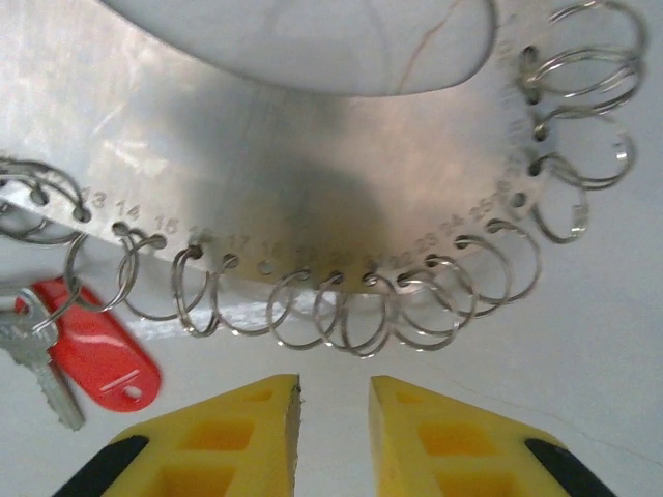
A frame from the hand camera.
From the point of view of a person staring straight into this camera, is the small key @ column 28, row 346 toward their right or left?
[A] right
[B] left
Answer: A
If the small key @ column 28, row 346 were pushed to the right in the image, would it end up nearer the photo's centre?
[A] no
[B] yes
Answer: B
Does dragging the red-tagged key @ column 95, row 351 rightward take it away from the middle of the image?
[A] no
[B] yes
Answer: A
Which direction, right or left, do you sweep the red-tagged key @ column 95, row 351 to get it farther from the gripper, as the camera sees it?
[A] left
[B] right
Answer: A
